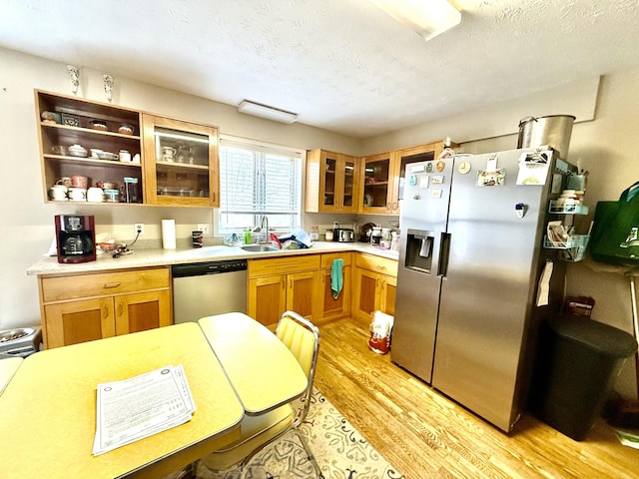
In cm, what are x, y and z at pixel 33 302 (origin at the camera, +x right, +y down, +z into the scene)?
(-229, 51, 206)

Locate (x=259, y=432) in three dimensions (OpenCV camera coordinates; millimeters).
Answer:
(-250, 800, 1065)

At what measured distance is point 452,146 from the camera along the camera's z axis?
8.60 ft

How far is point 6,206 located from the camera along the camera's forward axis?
1.95 m

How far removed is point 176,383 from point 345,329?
88.4 inches

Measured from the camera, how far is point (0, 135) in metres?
1.89

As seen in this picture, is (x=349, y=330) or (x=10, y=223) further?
(x=349, y=330)

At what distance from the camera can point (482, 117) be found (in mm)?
2539

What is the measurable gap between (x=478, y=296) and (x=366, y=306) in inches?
55.3

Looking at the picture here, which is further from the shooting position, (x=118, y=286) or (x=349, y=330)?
(x=349, y=330)

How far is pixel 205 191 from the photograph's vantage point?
2.50 metres

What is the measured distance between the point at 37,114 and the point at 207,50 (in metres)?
1.24

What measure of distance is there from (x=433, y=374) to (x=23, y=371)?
2.32 m

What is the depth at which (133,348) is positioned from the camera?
1.14 meters

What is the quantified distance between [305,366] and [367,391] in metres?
1.02

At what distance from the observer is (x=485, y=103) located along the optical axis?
2441 mm

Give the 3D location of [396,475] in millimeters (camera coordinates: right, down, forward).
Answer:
(410, 1250, 1361)

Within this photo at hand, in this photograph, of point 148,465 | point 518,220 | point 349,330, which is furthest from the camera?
point 349,330

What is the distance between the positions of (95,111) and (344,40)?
2.05 meters

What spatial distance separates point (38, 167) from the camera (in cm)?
201

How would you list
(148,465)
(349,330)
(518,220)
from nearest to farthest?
1. (148,465)
2. (518,220)
3. (349,330)

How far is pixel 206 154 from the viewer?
8.06 ft

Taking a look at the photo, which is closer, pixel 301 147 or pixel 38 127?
pixel 38 127
